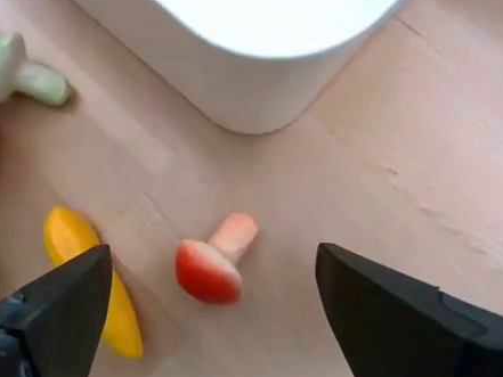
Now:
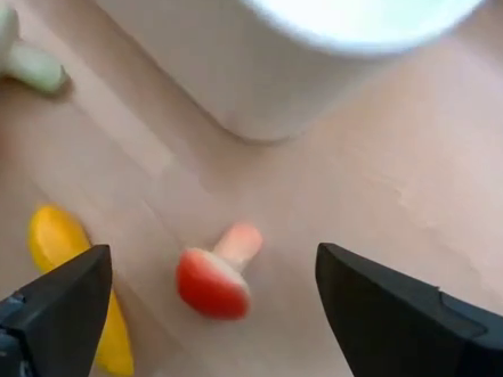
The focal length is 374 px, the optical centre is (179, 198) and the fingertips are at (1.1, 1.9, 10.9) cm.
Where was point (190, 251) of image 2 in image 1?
[186, 244]
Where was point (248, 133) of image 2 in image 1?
[240, 129]
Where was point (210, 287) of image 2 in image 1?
[204, 276]
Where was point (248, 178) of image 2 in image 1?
[242, 170]
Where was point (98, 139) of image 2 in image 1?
[103, 144]
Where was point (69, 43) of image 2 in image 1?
[72, 57]
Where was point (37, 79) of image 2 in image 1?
[44, 94]
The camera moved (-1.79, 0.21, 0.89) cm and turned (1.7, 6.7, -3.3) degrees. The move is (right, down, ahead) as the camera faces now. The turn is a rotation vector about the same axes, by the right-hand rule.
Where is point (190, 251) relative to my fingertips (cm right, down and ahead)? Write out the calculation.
In image 1: (186, 244)
Lens distortion: small
Corrected for the turn = (186, 244) rotated by (-1.7, -6.7, 3.3) degrees = (139, 255)
Shift in x = 139 − 190 = -51 px
Pixels from centre = 139 − 179 = -40 px
Depth = (focal length × move right − pixels from centre × move ahead) / shift = (374 × (-1.79) − (-40) × 0.89) / (-51) = (-669.46 − (-35.6)) / (-51) = -633.86 / (-51) = 12.4 cm
Right of the camera = (x − centre x) × depth / focal length = (190 − 179) × 12.4 / 374 = 0.4 cm
Down from the camera = (y − centre y) × depth / focal length = (251 − 198) × 12.4 / 374 = 1.8 cm
Offset = (right, down, depth) − fingertips = (0.4, 1.8, 12.4) − (1.1, 1.9, 10.9) = (-0.7, -0.1, 1.5) cm
Between the fingers? maybe
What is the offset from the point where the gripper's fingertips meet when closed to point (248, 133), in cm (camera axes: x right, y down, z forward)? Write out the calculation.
In image 1: (240, 129)
Lens distortion: small
Corrected for the turn = (240, 129) rotated by (-1.7, -6.7, 3.3) degrees = (199, 144)
Shift in x = 199 − 248 = -49 px
Pixels from centre = 199 − 179 = 20 px
Depth = (focal length × move right − pixels from centre × move ahead) / shift = (374 × (-1.79) − 20 × 0.89) / (-49) = (-669.46 − 17.8) / (-49) = -687.26 / (-49) = 14.0 cm
Right of the camera = (x − centre x) × depth / focal length = (248 − 179) × 14.0 / 374 = 2.6 cm
Down from the camera = (y − centre y) × depth / focal length = (133 − 198) × 14.0 / 374 = -2.4 cm
Offset = (right, down, depth) − fingertips = (2.6, -2.4, 14.0) − (1.1, 1.9, 10.9) = (1.5, -4.3, 3.1) cm
Between the fingers? no
